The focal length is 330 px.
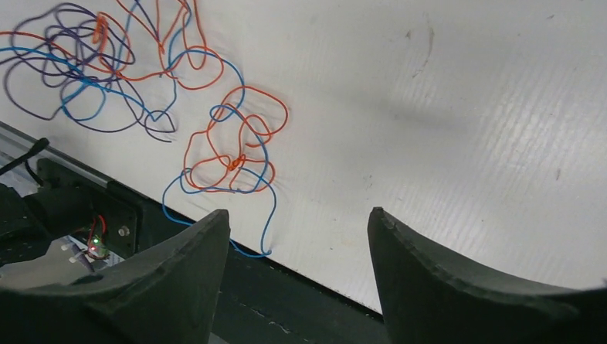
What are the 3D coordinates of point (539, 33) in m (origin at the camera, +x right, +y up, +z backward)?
(0.153, 0.090, -0.216)

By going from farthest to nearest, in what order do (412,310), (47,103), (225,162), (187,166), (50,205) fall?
(47,103) → (50,205) → (187,166) → (225,162) → (412,310)

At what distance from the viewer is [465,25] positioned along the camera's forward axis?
0.759ft

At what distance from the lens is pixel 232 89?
1.050ft

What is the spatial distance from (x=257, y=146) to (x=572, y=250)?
265 millimetres

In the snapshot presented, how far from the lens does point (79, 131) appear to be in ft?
1.42

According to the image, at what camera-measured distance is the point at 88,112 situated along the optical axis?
415 millimetres

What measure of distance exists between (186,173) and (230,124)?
8.6 cm

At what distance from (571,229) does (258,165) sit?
0.26 metres

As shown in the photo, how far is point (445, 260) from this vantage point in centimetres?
8.7

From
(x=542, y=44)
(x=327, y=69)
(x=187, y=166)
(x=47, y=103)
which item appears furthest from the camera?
(x=47, y=103)

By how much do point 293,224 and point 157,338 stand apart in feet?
0.83

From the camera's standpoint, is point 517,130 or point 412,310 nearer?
point 412,310

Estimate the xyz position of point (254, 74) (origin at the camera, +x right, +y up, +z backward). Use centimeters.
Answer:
(-4.5, 8.9, -30.7)

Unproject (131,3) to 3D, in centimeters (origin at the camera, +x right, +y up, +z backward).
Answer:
(-18.1, 17.7, -34.7)

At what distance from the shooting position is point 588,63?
0.686 feet

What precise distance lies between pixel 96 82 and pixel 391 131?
352mm

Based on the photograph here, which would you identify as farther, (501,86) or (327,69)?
(327,69)

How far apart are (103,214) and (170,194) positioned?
120 millimetres

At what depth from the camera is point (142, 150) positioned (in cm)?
39.0

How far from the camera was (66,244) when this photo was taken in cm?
45.6

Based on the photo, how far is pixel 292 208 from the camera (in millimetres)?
323

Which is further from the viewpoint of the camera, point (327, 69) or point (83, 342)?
point (327, 69)
